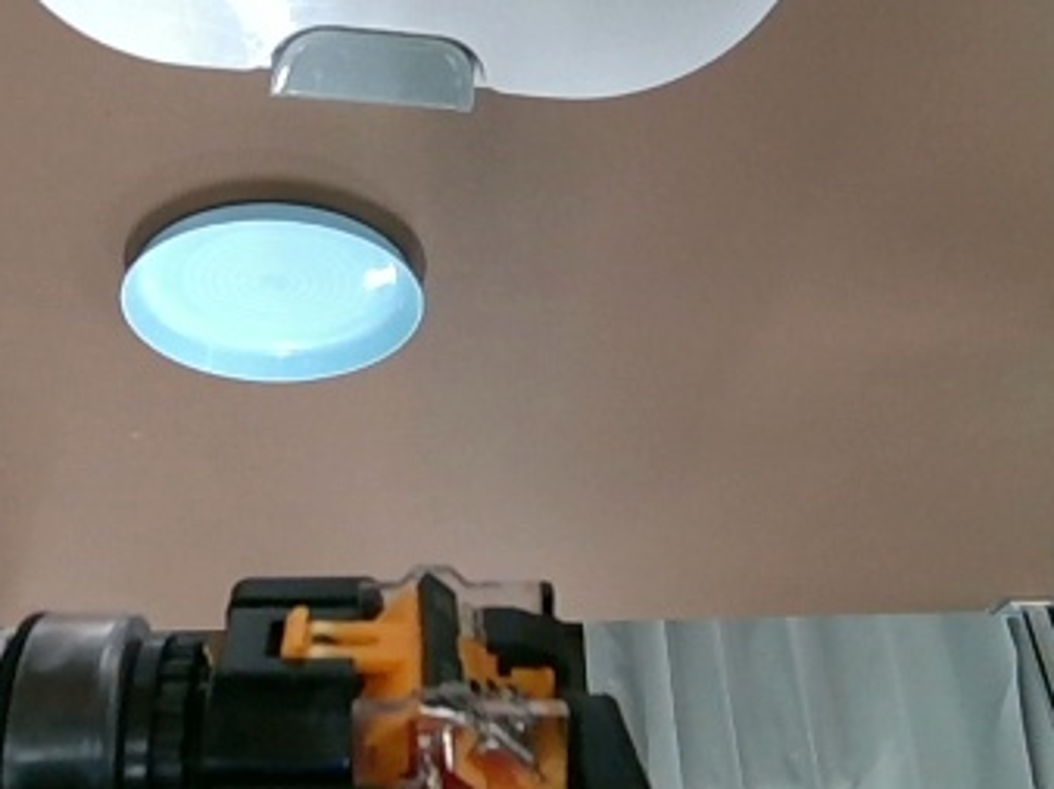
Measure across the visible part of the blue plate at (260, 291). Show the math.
Real size ≈ 17.9 cm
Edge pixels: (123, 293), (422, 293)
Size in pixels = 422 − 123 = 299 px
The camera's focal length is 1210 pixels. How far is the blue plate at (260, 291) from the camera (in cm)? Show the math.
Distance = focal length × real size ÷ size in pixels = 1210 × 17.9 ÷ 299 = 72.4 cm
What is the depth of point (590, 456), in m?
0.960
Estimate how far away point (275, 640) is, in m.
0.144
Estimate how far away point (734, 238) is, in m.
0.709
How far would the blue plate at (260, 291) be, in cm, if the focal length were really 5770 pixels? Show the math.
Distance = focal length × real size ÷ size in pixels = 5770 × 17.9 ÷ 299 = 345.4 cm
